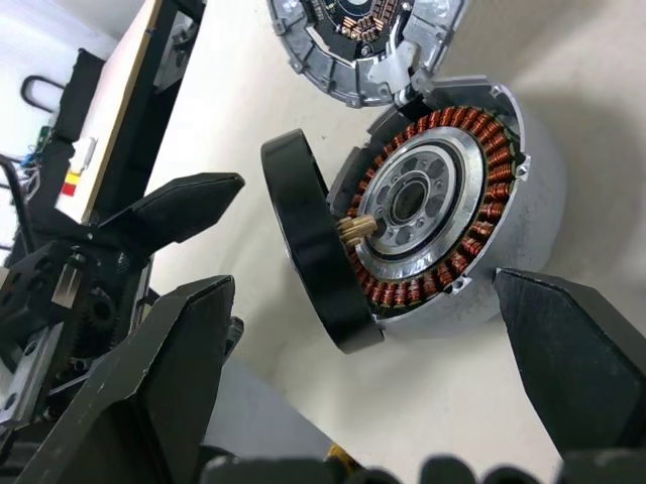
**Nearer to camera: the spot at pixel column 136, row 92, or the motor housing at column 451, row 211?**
motor housing at column 451, row 211

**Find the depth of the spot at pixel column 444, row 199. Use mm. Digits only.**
126

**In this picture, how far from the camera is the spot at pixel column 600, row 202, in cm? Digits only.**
12.0

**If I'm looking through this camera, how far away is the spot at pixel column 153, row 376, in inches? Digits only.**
2.4

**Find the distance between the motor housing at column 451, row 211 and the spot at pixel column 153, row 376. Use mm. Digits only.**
96

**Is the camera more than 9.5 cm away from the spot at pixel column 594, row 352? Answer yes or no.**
No

